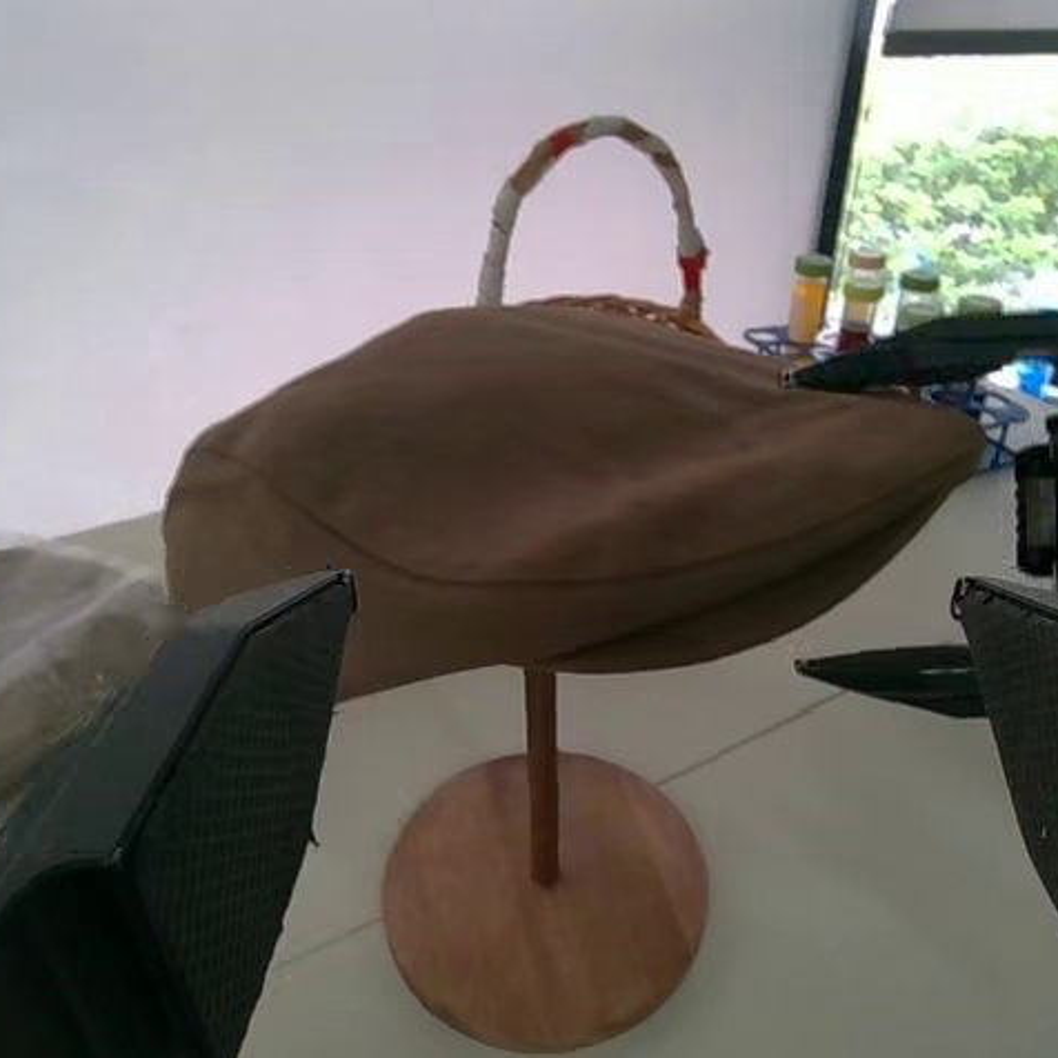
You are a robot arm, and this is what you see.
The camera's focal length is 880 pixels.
Question: When you look at this photo, can you tell me which of the two, the hat stand or the cap, is positioned farther away from the camera that took it? Tell me briefly.
Answer: The hat stand is deeper.

Question: More than 9cm wide: is that true of the hat stand? True or false?
Answer: True.

Question: What distance separates the hat stand from the cap? Tell me briefly.
Answer: Close to 22.9cm.

